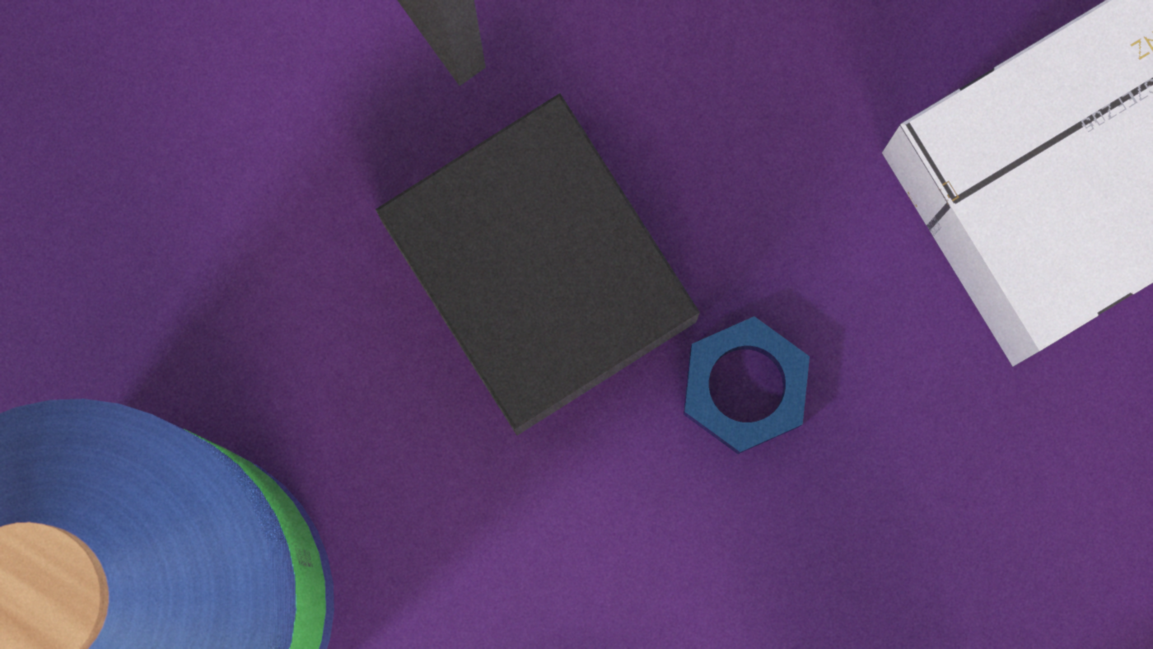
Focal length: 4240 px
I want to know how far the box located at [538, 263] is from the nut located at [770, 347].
About 3 inches.
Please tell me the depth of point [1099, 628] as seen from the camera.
About 46 inches.
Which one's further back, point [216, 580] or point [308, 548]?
Point [308, 548].
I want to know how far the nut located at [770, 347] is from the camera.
About 45 inches.
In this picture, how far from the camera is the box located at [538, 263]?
About 44 inches.
